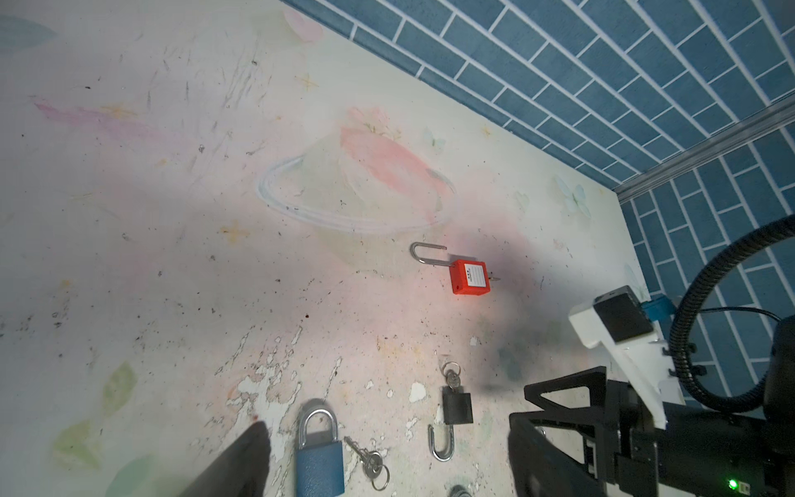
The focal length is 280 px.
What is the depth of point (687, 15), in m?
0.414
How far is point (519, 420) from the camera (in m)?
0.091
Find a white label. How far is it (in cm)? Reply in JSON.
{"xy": [476, 278], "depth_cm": 35.4}
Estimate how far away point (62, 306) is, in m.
0.191
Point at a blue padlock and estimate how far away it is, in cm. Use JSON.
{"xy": [319, 459], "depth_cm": 22.0}
